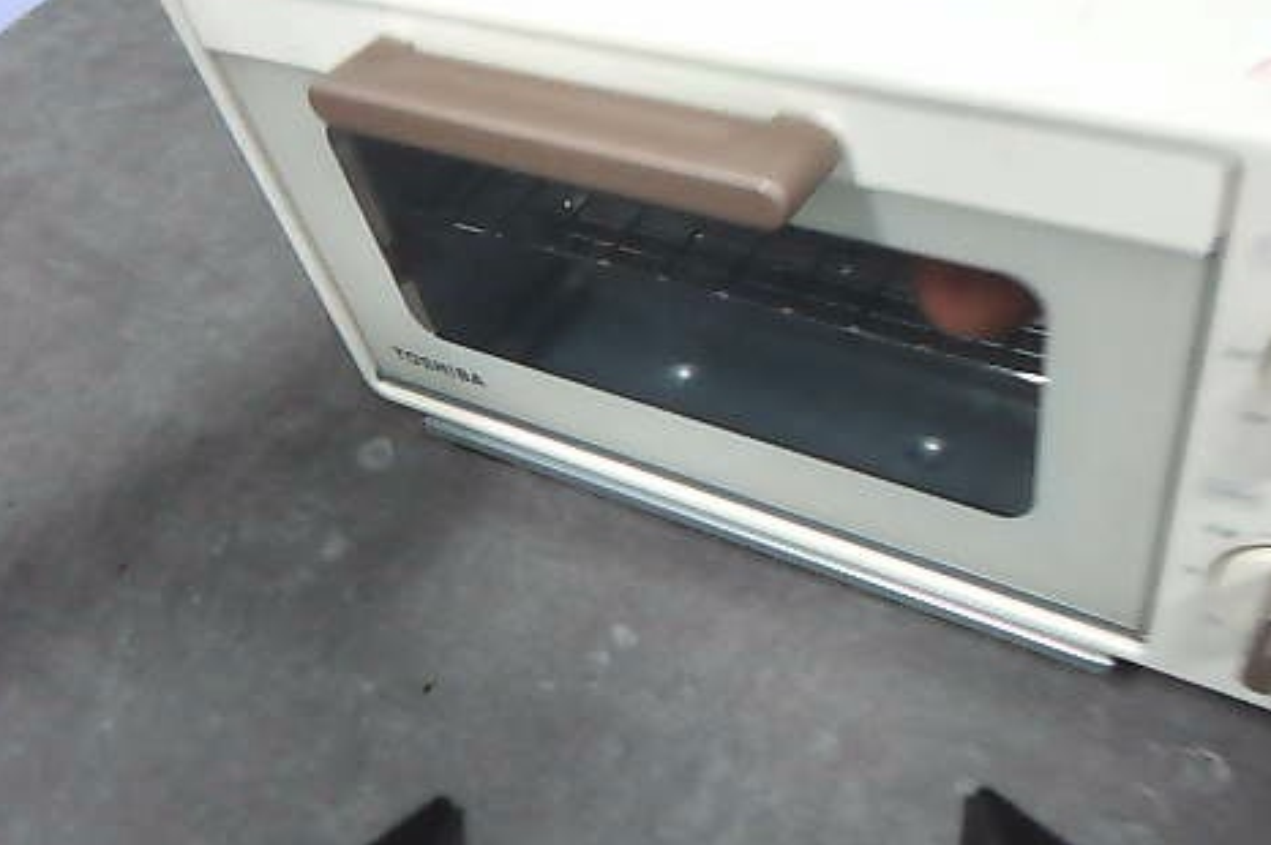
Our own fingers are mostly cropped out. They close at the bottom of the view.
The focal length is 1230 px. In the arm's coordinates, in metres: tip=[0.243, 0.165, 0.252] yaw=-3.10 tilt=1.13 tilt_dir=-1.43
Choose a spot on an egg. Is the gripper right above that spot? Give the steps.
Egg: pixel (977, 301)
Where the gripper would land: below the picture
Error right in the picture ~ 0.052 m
Error up in the picture ~ 0.205 m
Picture right, in the arm's axes = (cos(yaw), sin(yaw)) = (cos(-3.10), sin(-3.10)) = (-0.999, -0.042)
Picture up, in the arm's axes = (-sin(yaw), cos(yaw)) = (0.042, -0.999)
Move = error right * picture right + error up * picture up = 0.052 * (-0.999, -0.042) + 0.205 * (0.042, -0.999) = (-0.043, -0.207) m
Goal = tip + move = (0.243, 0.165) + (-0.043, -0.207) = (0.200, -0.042) m
Distance to move = sqrt((-0.043)**2 + (-0.207)**2) = 0.211 m
Lined up (within 0.02 m)? 0.211 >= 0.02, so no
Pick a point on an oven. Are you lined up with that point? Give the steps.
Oven: pixel (904, 243)
Where the gripper would land: below the picture
Error right in the picture ~ 0.032 m
Error up in the picture ~ 0.177 m
Picture right, in the arm's axes = (cos(yaw), sin(yaw)) = (cos(-3.10), sin(-3.10)) = (-0.999, -0.042)
Picture up, in the arm's axes = (-sin(yaw), cos(yaw)) = (0.042, -0.999)
Move = error right * picture right + error up * picture up = 0.032 * (-0.999, -0.042) + 0.177 * (0.042, -0.999) = (-0.025, -0.178) m
Goal = tip + move = (0.243, 0.165) + (-0.025, -0.178) = (0.218, -0.013) m
Distance to move = sqrt((-0.025)**2 + (-0.178)**2) = 0.180 m
Lined up (within 0.02 m)? 0.180 >= 0.02, so no
